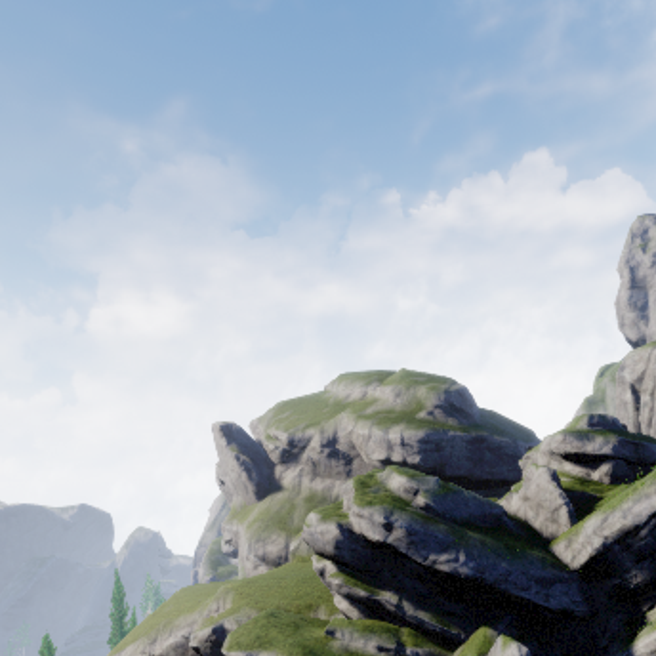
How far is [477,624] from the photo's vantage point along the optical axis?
37.9 metres

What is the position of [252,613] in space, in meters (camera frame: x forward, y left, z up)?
(46.78, 5.99, -22.57)

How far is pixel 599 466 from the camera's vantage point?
4451cm

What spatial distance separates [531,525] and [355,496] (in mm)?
12345

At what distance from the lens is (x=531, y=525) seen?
42.5m

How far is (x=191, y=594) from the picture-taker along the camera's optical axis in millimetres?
59822

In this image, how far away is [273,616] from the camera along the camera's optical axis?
137 feet

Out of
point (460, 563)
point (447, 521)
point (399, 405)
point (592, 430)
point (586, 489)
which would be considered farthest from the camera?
point (399, 405)

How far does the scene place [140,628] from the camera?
55498 millimetres

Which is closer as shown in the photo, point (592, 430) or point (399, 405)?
point (592, 430)

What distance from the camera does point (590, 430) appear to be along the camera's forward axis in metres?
46.2

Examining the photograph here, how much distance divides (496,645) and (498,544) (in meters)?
6.90

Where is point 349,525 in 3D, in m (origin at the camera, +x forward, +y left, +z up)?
(42.08, -1.44, -13.95)

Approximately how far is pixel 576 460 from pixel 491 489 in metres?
21.3

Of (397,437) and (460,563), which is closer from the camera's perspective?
(460,563)

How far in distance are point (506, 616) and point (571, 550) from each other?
5.66 m

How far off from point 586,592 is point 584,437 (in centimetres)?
1247

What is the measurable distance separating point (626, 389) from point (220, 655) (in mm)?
56202

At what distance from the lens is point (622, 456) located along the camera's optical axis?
43845 millimetres

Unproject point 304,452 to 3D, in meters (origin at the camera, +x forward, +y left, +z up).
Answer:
(74.50, 3.09, -15.74)

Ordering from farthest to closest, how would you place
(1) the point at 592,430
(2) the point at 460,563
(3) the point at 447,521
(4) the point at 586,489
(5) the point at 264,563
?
(5) the point at 264,563
(1) the point at 592,430
(4) the point at 586,489
(3) the point at 447,521
(2) the point at 460,563

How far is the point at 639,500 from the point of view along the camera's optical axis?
34.9m

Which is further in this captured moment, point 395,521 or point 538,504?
point 538,504
